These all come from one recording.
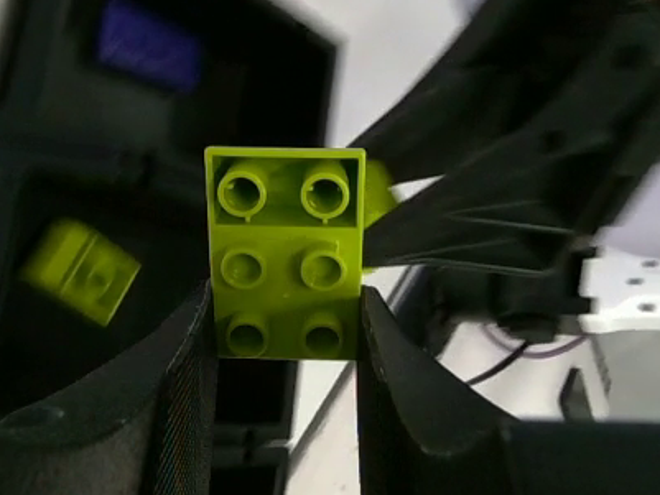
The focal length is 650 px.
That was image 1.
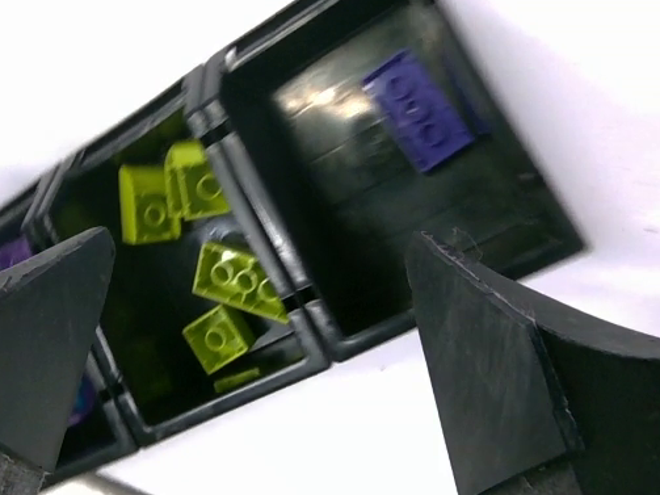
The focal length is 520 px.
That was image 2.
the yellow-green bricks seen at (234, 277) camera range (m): 0.31
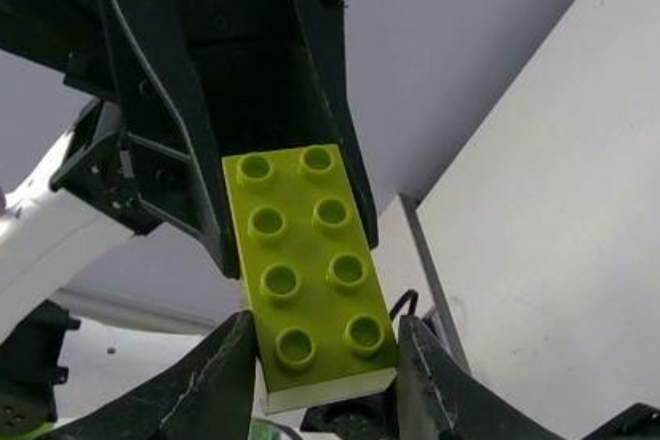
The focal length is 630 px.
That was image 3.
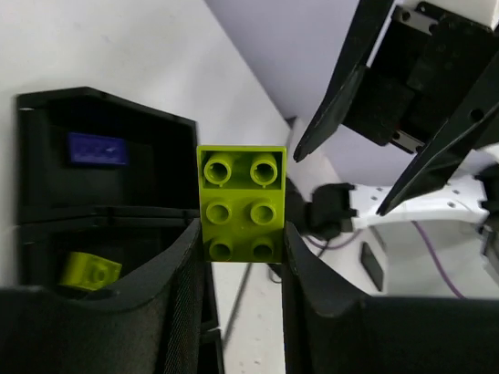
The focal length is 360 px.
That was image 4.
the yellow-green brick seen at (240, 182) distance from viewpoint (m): 0.13
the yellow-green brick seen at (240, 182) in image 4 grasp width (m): 0.03
